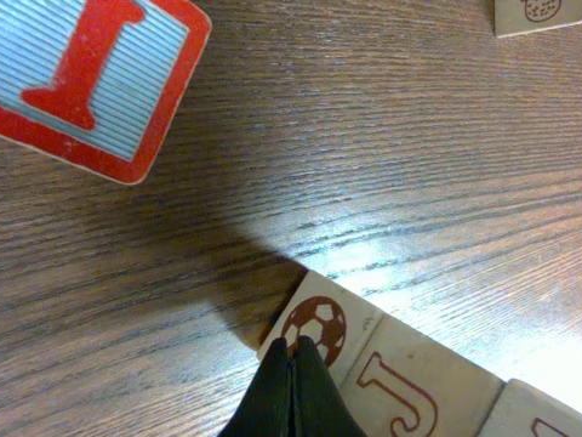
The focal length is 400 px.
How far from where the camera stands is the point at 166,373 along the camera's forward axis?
0.104 metres

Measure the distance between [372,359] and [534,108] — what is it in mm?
145

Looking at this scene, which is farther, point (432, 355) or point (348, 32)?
point (348, 32)

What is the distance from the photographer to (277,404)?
0.065m

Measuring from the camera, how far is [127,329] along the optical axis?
9.6 centimetres

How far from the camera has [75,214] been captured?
86 millimetres

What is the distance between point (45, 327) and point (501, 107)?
17.3cm

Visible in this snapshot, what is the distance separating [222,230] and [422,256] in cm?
8.4

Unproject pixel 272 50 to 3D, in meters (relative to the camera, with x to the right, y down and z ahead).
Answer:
(-0.005, -0.043, 0.102)

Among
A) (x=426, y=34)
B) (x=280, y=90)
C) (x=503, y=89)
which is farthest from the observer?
(x=503, y=89)

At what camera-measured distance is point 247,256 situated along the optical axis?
0.110m

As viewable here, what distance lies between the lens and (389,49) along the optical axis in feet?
0.402

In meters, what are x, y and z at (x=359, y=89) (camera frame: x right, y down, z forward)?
(0.021, -0.039, 0.119)

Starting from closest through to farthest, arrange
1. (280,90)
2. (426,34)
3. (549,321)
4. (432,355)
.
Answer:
(432,355)
(280,90)
(426,34)
(549,321)

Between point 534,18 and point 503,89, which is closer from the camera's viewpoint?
point 534,18

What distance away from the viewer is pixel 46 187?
82mm

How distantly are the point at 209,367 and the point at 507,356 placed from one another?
17.0 centimetres

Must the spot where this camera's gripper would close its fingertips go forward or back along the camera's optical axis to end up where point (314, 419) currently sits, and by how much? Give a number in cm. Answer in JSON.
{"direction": "back", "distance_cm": 3.4}

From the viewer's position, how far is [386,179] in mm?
133

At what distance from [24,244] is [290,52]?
3.05 inches

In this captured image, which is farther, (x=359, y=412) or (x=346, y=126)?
(x=346, y=126)

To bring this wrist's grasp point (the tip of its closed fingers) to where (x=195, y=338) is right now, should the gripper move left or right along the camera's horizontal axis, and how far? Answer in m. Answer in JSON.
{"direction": "left", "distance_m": 0.026}

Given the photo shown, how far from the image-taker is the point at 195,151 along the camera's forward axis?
97mm

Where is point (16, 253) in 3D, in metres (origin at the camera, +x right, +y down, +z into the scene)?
(-0.057, 0.007, 0.081)

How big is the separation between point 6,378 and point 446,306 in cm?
15.1

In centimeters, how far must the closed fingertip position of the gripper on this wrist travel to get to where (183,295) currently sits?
3.2

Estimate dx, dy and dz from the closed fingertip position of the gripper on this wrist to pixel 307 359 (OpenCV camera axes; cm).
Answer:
(0.3, -0.5, -1.5)
